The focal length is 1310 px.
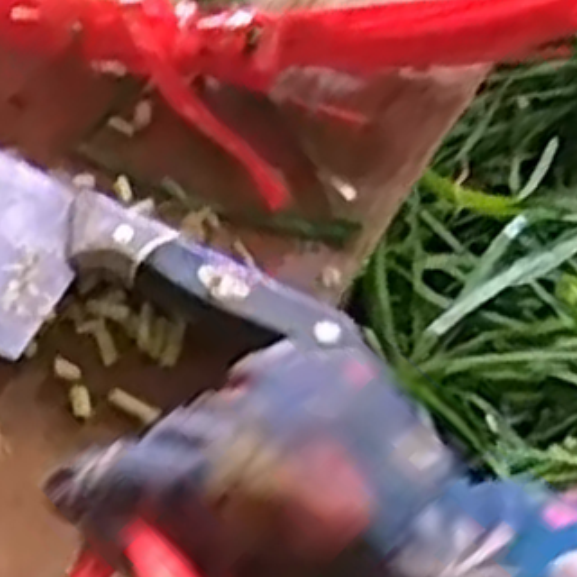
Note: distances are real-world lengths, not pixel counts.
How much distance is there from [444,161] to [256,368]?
0.541 m

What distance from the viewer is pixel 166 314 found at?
0.480 metres

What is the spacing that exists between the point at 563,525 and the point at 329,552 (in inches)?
3.01

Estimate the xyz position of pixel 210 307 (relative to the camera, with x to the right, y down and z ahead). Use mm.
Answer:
(-29, 7, 476)

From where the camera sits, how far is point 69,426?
0.463 m

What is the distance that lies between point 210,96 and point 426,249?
328 millimetres

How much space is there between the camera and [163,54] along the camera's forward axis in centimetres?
51.9

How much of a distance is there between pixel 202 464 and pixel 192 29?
0.238 m

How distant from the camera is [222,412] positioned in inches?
14.14

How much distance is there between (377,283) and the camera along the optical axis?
0.782 m

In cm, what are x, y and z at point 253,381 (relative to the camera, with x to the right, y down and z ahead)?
(-1.0, 2.6, 37.6)

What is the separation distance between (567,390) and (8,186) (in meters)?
0.375

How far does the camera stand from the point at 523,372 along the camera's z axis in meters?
0.751

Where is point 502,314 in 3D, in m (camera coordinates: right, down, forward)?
(0.129, 0.015, 0.801)

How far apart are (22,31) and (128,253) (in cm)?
11.1

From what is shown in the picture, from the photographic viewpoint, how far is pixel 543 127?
0.929 m

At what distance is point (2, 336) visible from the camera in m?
0.455

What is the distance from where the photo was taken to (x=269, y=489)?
331mm
